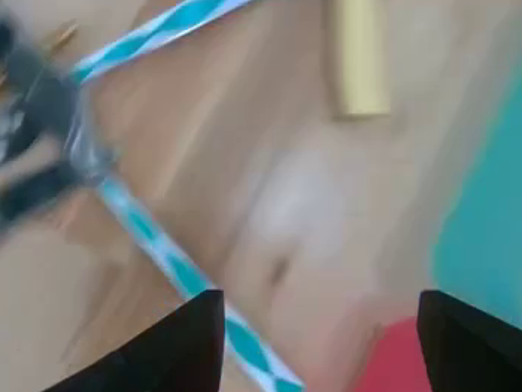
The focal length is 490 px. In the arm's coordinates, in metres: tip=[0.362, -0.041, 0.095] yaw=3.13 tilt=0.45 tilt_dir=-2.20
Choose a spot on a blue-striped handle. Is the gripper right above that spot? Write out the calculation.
Blue-striped handle: at (185, 277)
Going straight down, the gripper lands at: (236, 271)
Gap right in the image ≈ -0.022 m
Gap up in the image ≈ -0.002 m
Image right, in the arm's axes = (cos(yaw), sin(yaw)) = (cos(3.13), sin(3.13)) = (-1.000, 0.012)
Image up, in the arm's axes = (-sin(yaw), cos(yaw)) = (-0.012, -1.000)
Move = gap right · image right + gap up · image up = -0.022 · (-1.000, 0.012) + (-0.002) · (-0.012, -1.000) = (0.022, 0.002) m
Target = tip + move = (0.362, -0.041) + (0.022, 0.002) = (0.384, -0.039) m
Distance to move = √(0.022² + 0.002²) = 0.022 m
Lined up (within 0.02 m)? 0.022 ≥ 0.02, so no
